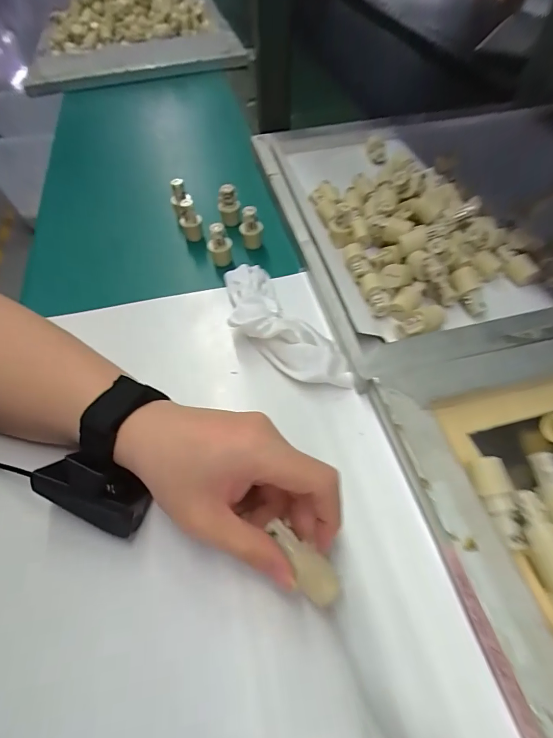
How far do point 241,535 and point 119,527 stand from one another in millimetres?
86

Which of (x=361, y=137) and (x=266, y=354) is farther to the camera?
(x=361, y=137)

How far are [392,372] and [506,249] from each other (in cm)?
20.6

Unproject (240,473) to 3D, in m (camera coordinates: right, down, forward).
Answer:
(-0.019, 0.055, 0.201)

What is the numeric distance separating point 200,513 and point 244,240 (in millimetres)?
304

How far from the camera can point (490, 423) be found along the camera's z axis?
0.282 meters

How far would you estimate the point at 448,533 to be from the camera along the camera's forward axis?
0.221 metres

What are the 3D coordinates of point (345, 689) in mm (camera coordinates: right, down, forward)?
(39, 181, 214)

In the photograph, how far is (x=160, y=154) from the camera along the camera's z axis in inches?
38.40

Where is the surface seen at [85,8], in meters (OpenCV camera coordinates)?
(-0.383, -0.722, 0.759)

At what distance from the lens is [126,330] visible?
0.363m

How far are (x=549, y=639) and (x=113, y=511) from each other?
248mm

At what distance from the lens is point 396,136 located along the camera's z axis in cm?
54.3

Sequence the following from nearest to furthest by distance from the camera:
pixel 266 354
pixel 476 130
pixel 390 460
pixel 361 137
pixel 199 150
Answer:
pixel 390 460
pixel 266 354
pixel 361 137
pixel 476 130
pixel 199 150

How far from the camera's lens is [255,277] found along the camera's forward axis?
0.374 m

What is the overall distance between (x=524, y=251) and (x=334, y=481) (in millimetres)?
313

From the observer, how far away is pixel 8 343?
0.276 metres

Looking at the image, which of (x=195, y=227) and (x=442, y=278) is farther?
(x=195, y=227)

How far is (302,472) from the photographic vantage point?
0.201 m

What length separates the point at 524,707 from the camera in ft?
0.589

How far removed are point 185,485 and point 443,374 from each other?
19.9cm

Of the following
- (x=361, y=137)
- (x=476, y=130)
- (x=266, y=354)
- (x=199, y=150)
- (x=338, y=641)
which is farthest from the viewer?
(x=199, y=150)

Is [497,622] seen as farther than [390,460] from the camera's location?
No
